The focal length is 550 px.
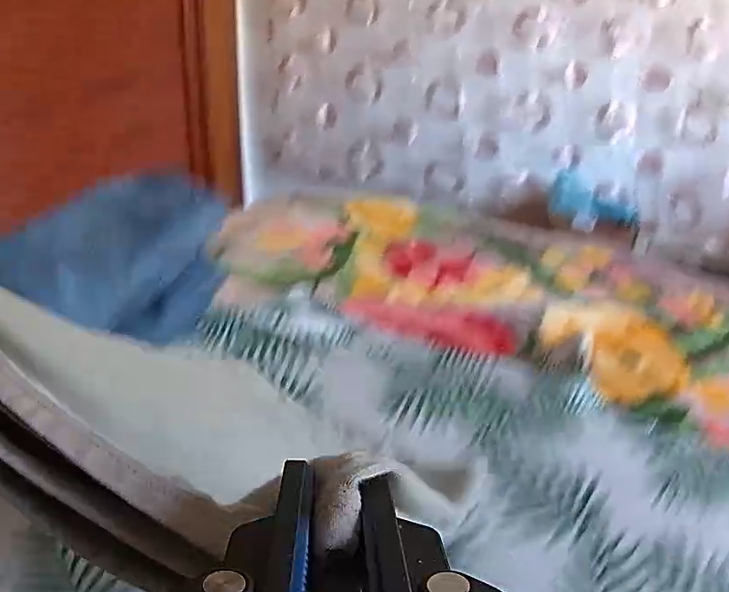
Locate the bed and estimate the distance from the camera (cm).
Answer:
(516, 491), 38.4 cm

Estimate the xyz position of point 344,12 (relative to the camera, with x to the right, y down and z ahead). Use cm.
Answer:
(-6.9, -119.3, 225.6)

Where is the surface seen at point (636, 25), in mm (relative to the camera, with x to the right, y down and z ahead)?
(1008, -1025, 1847)

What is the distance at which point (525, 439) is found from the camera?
1.438 feet

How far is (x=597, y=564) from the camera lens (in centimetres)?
32.2

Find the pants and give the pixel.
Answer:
[90,393]

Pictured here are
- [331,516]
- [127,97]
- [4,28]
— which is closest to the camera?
[331,516]

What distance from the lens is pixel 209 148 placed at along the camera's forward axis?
1592 millimetres

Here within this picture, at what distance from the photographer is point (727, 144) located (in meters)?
1.850

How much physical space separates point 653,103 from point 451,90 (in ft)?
2.622

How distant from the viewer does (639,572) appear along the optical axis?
315 mm

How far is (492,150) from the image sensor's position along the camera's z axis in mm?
2274

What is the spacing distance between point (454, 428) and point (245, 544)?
0.372m

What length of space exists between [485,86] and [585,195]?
0.567m

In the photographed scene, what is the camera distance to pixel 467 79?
7.189 feet

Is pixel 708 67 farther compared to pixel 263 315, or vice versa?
pixel 708 67

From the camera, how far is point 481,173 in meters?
2.328

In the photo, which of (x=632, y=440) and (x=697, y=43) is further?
(x=697, y=43)

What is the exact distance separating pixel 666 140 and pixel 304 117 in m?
1.518
